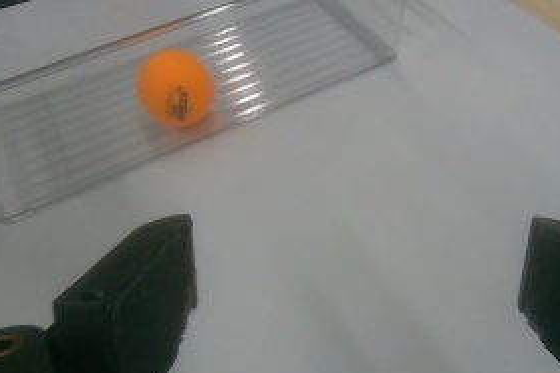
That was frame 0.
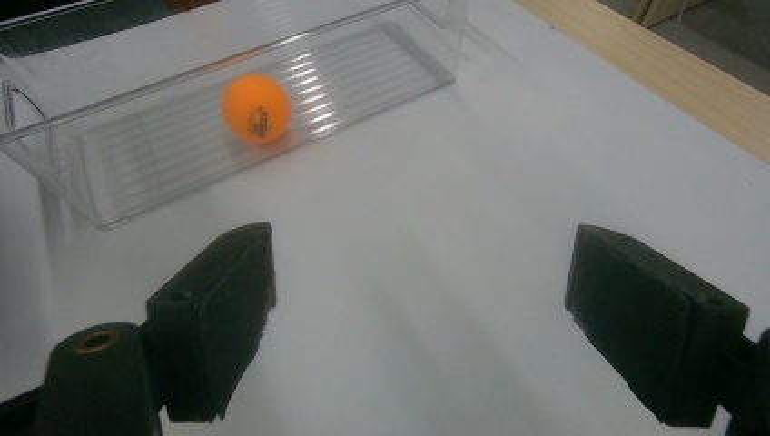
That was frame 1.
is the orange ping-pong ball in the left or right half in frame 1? left
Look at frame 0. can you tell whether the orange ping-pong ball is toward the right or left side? left
